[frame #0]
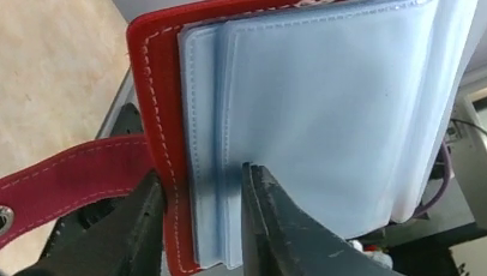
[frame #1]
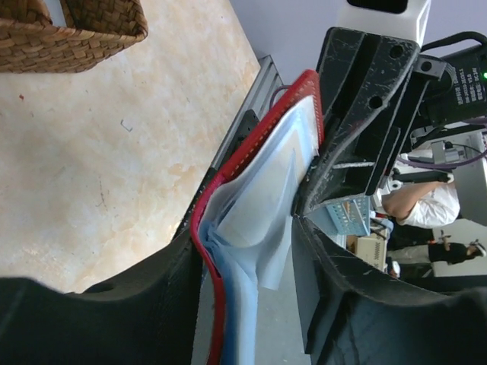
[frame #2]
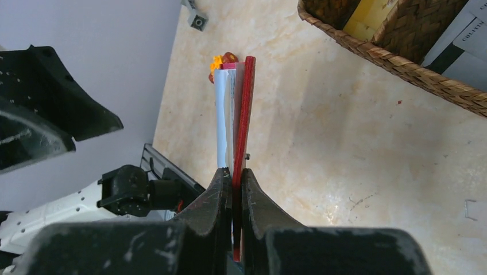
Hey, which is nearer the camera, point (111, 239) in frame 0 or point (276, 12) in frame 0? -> point (111, 239) in frame 0
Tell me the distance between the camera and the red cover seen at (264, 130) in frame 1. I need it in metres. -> 0.128
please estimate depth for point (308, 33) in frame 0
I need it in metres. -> 0.126
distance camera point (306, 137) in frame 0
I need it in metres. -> 0.143
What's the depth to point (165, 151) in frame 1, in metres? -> 0.391
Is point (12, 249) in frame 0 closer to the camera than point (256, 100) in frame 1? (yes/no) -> yes
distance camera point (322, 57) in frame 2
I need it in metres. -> 0.302
